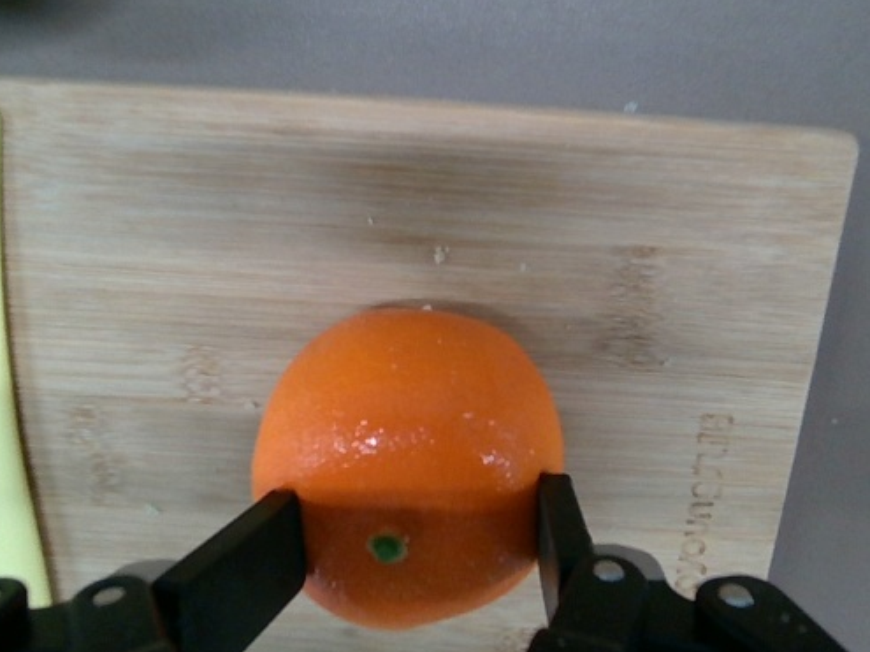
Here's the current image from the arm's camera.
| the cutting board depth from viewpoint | 18.6 centimeters |
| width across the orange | 6.4 centimeters |
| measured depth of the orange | 14.6 centimeters |
